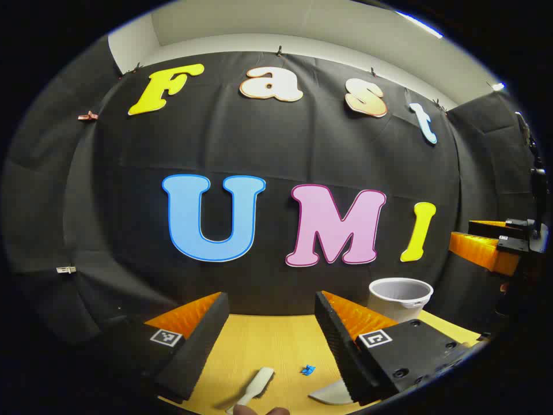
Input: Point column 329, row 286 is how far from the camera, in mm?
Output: 588 mm.
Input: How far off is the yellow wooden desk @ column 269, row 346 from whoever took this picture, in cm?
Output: 45.9 cm.
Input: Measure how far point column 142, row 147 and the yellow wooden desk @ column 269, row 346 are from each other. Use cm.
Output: 87.4 cm.
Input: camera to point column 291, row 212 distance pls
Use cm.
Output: 52.3 cm.
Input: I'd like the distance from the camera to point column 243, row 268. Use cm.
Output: 53.4 cm.
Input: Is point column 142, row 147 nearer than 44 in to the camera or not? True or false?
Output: True.
